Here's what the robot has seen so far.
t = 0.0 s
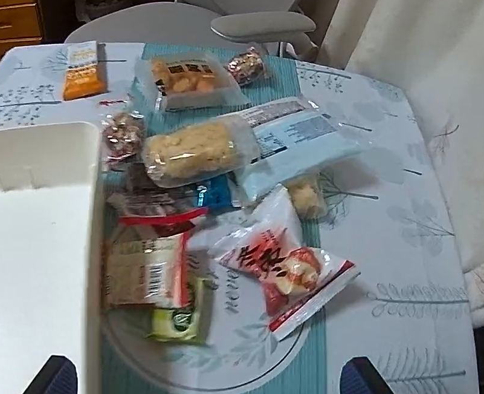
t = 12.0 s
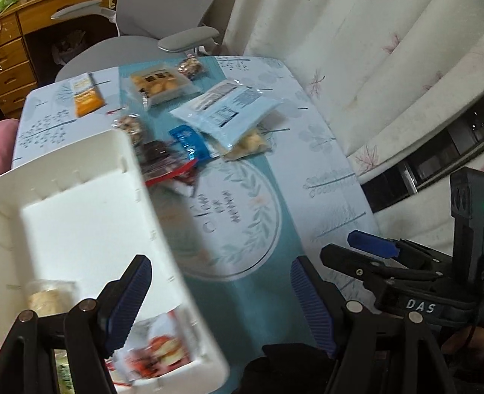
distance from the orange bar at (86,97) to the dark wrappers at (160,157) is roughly 208 millimeters
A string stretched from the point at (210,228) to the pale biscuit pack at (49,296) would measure 247 millimeters.
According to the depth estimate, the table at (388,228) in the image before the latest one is 416 millimeters from the camera.
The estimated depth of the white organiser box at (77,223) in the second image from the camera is 263 millimeters.
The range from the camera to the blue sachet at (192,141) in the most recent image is 351 millimeters.
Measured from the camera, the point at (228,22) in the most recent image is 595 millimeters away.
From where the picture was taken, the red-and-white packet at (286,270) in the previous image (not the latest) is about 308 millimeters away.
